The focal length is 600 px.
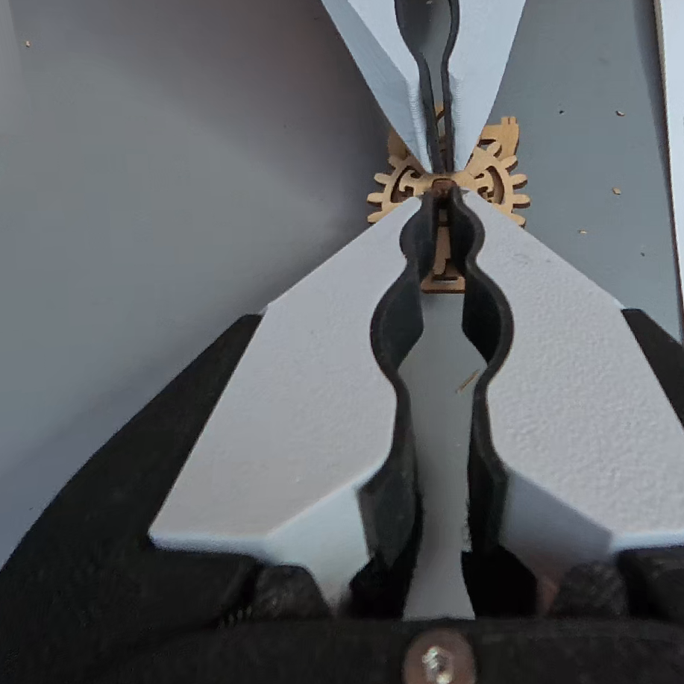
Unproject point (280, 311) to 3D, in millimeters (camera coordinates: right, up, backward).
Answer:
(-9, 6, -100)

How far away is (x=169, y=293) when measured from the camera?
186 mm

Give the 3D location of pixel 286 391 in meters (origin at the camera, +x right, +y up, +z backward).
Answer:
(-0.007, -0.006, -0.086)

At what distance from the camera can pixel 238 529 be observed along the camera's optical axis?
7.2 cm

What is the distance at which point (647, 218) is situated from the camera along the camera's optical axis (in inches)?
6.48

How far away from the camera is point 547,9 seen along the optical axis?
0.18m

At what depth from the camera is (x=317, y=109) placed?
19.0 cm

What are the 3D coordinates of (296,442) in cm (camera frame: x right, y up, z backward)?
(-0.5, -1.2, -8.0)

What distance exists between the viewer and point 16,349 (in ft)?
0.62

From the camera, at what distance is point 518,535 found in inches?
2.89

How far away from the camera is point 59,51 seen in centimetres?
21.0

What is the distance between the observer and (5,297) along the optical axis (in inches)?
7.65
